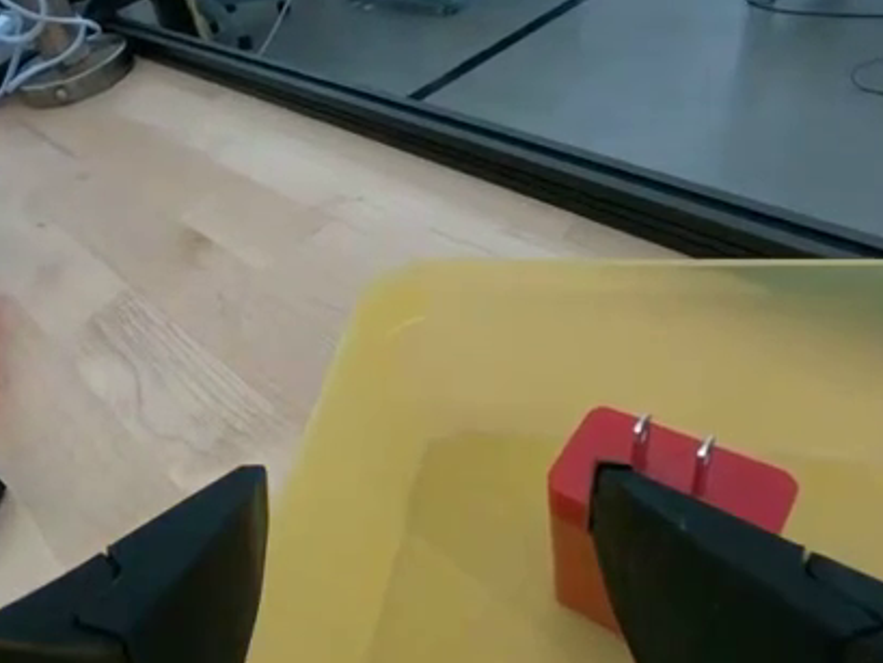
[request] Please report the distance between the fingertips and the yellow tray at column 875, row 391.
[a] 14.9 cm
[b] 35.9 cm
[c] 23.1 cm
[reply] a
